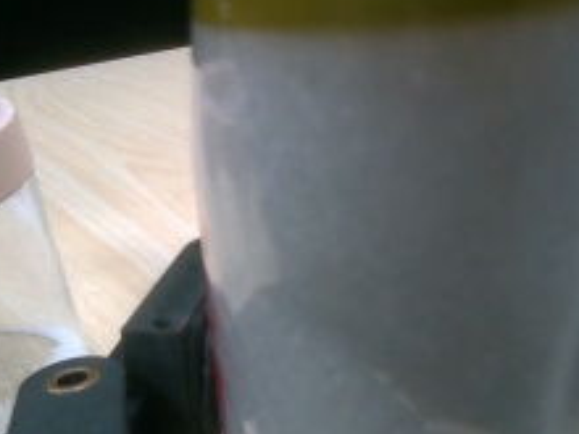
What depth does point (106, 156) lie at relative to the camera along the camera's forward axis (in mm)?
396

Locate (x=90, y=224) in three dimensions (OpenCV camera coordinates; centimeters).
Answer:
(-10.3, 0.4, 31.0)

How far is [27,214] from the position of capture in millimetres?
165

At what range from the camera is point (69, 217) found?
320 mm

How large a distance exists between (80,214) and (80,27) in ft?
1.532

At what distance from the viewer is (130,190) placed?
0.345m

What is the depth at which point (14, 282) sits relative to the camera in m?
0.161

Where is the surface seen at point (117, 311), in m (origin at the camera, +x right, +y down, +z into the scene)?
(-0.069, 0.038, 0.237)

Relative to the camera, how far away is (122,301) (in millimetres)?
243

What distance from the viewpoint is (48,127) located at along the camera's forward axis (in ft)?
1.506

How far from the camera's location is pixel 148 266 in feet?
0.877

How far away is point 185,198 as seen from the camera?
0.329 metres

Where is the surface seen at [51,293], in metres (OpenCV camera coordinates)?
(-0.070, 0.023, 0.177)
